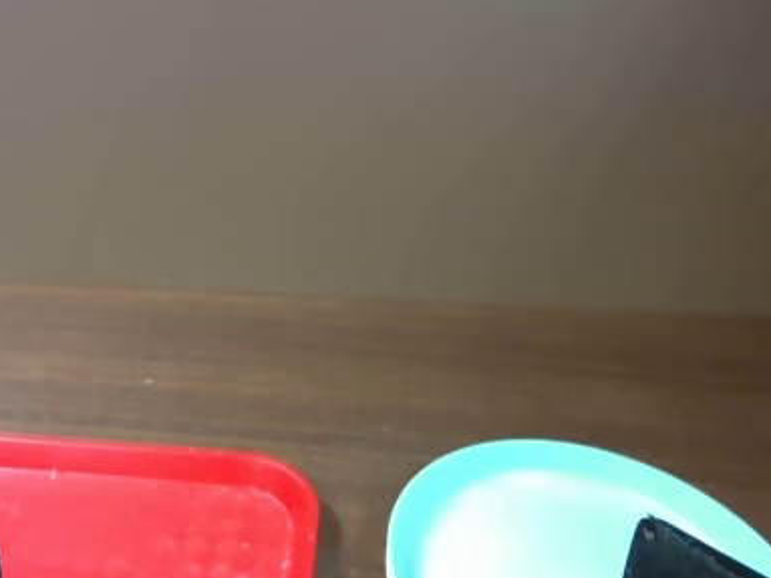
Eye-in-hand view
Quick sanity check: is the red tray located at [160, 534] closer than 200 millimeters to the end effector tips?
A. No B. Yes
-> A. No
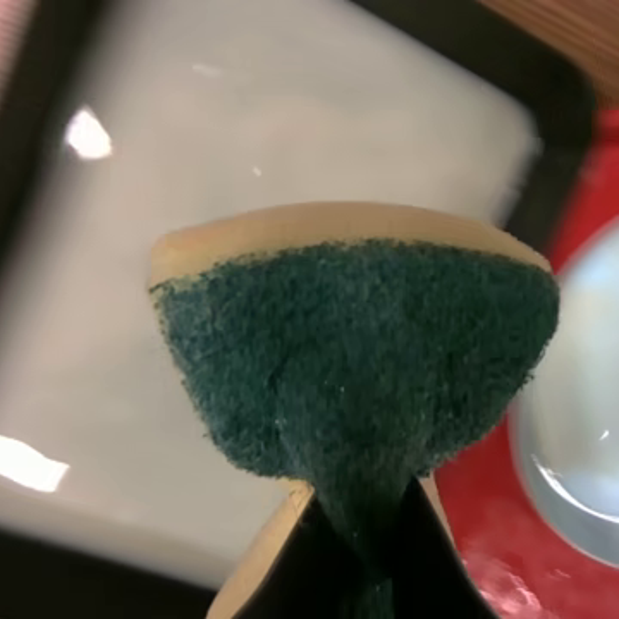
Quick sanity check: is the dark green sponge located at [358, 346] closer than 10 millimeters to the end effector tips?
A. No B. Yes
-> A. No
